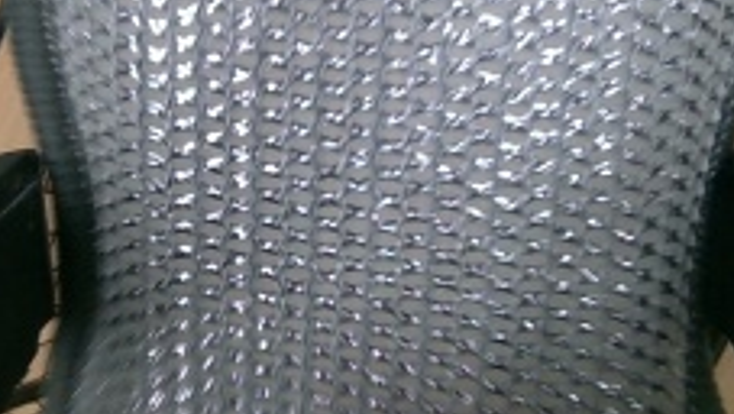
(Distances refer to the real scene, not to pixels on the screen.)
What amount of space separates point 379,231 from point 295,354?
1.7 cm

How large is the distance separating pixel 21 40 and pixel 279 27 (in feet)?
0.097

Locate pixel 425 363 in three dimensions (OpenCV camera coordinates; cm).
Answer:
(0.6, 1.8, 8.4)

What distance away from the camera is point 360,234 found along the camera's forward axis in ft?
0.263

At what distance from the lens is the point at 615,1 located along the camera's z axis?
0.253 feet

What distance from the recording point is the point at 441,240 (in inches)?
3.19

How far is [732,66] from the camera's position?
8.2 cm

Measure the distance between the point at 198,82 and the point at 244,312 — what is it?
1.05 inches

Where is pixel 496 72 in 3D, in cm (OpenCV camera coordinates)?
(1.4, -1.5, 7.7)

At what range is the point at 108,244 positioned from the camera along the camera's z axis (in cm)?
8.0

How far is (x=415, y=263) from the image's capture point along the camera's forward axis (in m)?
0.081

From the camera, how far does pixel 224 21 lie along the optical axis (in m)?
0.073

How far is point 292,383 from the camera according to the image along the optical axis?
0.083 m

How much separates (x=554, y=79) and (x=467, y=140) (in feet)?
0.038

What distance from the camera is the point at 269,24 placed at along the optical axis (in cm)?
7.4

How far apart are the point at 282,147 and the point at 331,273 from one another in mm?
15

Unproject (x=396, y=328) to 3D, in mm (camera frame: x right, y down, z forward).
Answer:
(3, 14, 82)
